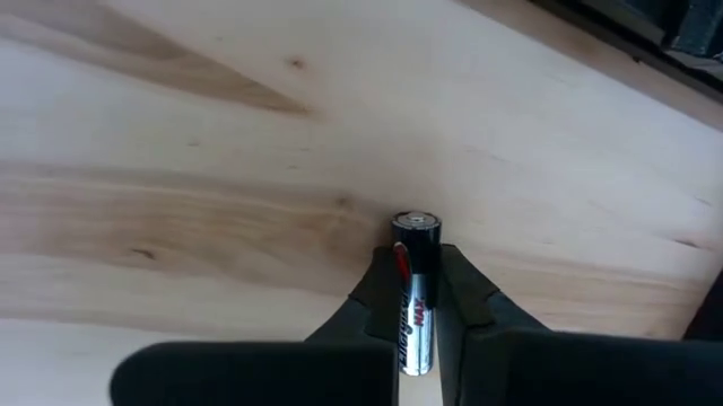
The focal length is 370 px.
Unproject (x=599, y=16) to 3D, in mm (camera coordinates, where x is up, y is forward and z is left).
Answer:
(54, 104, -67)

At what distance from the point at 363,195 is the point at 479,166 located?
0.122ft

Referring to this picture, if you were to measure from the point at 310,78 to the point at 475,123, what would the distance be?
0.161ft

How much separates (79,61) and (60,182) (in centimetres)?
2.8

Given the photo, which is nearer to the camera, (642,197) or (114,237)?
(114,237)

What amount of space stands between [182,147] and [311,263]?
46 millimetres

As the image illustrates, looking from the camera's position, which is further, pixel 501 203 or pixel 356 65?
pixel 501 203

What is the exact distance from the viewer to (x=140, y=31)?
0.259 ft

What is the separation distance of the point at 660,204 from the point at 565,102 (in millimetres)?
64

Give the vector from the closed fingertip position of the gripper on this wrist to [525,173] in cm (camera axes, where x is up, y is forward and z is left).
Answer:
(2.9, 0.8, -4.0)

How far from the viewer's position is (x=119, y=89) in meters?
0.081

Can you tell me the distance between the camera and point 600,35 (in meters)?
0.110

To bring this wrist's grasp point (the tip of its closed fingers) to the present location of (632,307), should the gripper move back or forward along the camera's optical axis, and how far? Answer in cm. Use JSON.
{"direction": "forward", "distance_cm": 4.2}

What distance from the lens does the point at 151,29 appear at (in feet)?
0.260

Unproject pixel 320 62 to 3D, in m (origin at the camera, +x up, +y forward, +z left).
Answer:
(0.035, 0.091, 0.012)

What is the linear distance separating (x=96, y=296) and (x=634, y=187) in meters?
0.173

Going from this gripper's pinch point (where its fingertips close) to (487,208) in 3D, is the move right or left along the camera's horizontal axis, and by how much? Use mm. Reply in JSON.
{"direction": "right", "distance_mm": 28}

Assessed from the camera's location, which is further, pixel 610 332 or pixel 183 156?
pixel 610 332

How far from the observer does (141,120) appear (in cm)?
8.4

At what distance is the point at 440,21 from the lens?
0.096 m

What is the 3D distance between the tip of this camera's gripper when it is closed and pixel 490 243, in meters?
0.033

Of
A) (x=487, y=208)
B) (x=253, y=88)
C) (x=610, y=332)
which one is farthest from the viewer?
(x=610, y=332)

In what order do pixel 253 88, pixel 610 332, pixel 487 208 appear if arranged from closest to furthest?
1. pixel 253 88
2. pixel 487 208
3. pixel 610 332

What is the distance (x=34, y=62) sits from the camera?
76mm

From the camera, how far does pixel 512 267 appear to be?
5.00 inches

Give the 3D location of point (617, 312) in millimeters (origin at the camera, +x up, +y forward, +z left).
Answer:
(-44, 149, -103)

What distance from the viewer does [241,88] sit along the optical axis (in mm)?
88
